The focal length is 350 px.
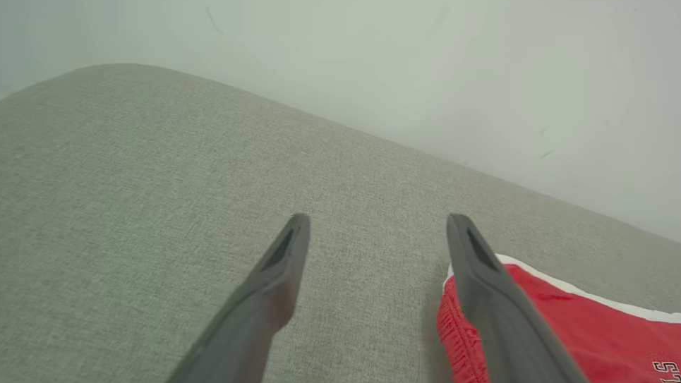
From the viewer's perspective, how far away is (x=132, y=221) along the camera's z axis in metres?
0.225

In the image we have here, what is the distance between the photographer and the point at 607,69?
454mm

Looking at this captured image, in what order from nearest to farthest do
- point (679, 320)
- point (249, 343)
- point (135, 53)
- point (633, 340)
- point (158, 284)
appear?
point (249, 343), point (158, 284), point (633, 340), point (679, 320), point (135, 53)

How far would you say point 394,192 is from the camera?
12.45 inches

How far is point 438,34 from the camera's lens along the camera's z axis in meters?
0.466

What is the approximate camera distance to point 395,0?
1.482 ft

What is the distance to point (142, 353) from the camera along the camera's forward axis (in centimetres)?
17.3

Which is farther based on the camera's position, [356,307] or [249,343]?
[356,307]

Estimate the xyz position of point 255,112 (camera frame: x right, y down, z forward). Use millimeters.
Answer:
(-89, -84, 370)

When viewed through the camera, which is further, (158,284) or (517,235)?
(517,235)

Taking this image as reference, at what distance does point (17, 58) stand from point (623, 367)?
2.856 ft

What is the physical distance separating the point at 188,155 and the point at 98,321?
14.2 cm

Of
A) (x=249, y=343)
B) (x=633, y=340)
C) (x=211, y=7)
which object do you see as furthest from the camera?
(x=211, y=7)

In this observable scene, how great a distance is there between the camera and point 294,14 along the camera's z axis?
19.01 inches

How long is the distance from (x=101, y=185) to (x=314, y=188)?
0.479ft

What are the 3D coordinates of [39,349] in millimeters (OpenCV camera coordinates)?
(-139, 73, 165)

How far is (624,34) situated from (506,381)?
0.567 m

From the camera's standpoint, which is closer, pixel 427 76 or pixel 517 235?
pixel 517 235

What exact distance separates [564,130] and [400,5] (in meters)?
0.322

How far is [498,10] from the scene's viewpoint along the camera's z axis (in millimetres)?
436

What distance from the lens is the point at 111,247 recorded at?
0.688 feet

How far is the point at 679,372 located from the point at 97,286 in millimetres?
387

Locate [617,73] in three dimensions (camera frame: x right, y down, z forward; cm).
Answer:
(40.0, -17.2, 45.5)
